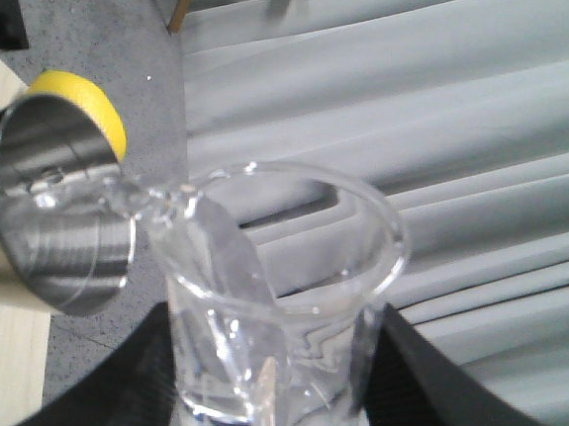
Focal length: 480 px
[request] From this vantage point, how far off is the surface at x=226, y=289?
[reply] 10.0 cm.
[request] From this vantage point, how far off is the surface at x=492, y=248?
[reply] 63.9 cm.
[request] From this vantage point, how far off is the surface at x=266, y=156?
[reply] 77.9 cm.
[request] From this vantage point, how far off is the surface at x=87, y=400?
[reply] 7.4 cm.
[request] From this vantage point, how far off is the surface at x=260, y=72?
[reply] 83.1 cm.
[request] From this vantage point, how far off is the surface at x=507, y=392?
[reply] 54.3 cm.
